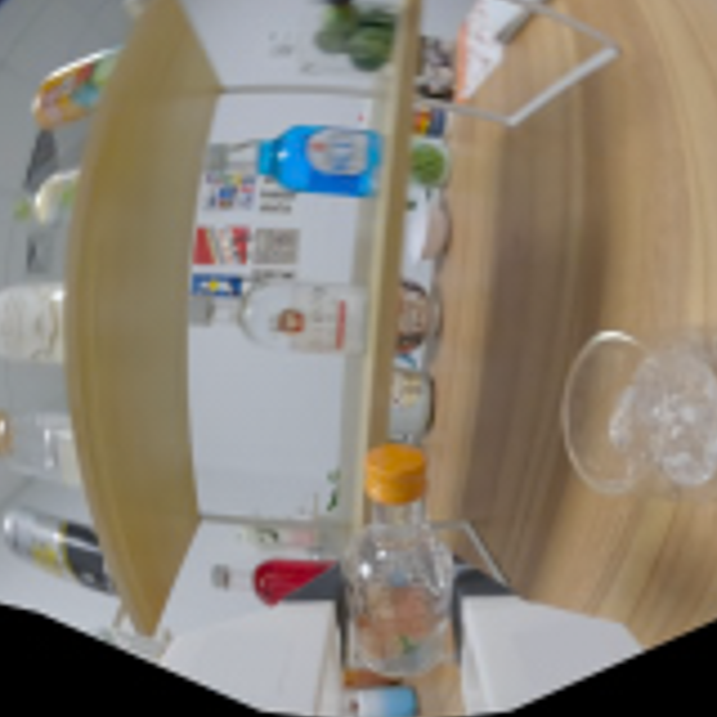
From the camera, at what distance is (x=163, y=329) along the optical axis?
0.991 feet

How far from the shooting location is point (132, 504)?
23.5 cm

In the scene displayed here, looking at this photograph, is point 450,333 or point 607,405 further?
point 450,333

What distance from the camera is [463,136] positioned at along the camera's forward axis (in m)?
0.526

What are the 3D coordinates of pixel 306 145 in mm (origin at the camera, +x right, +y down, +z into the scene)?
(-28, -109, 179)

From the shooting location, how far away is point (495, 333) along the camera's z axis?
1.337ft

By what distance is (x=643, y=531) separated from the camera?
16.4cm

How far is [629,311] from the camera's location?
0.200 meters

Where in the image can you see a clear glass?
(669, 414)

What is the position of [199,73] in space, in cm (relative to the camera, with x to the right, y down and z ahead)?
(-14.6, -25.3, 25.3)

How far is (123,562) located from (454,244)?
1.847ft

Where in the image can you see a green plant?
[360, 29]

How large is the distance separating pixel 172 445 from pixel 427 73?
2.279 ft

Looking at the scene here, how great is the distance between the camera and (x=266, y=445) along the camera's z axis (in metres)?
2.098

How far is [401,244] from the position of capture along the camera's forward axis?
177 millimetres

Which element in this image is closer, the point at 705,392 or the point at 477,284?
the point at 705,392

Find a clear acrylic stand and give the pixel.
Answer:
(535,38)

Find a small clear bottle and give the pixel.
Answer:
(396, 593)

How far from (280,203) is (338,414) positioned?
116.1cm

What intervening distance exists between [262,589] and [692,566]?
0.866 feet

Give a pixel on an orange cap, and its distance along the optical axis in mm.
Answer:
[396,472], 90 mm
